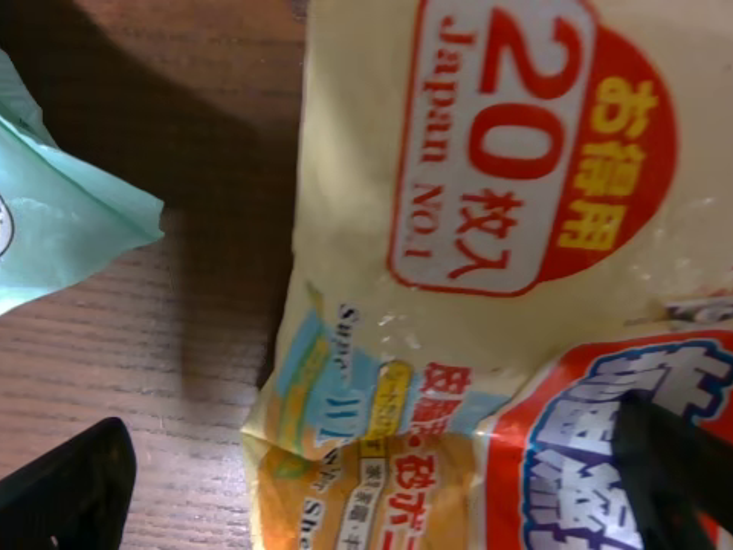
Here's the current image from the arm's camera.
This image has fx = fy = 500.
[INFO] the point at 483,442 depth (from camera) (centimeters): 8.6
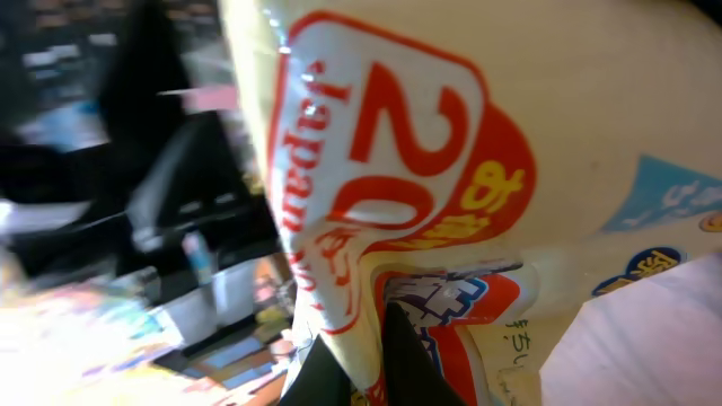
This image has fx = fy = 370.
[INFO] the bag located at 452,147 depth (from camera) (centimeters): 6.7
